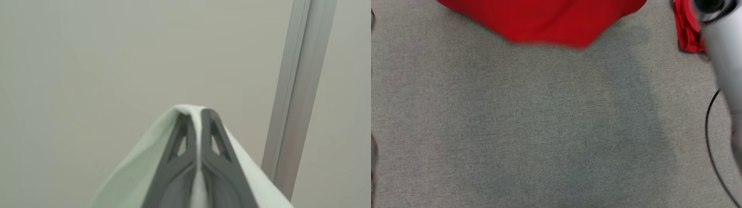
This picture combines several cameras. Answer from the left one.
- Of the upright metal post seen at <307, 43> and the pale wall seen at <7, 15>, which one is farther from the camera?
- Farther: the upright metal post
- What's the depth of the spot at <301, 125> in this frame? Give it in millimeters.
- Around 448 mm.
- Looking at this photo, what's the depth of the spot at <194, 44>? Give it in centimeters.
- Approximately 39.3 cm.
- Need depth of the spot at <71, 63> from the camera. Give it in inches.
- 14.7 in from the camera.
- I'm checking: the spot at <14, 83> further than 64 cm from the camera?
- No.
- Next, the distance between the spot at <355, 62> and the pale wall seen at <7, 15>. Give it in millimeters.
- 497 mm
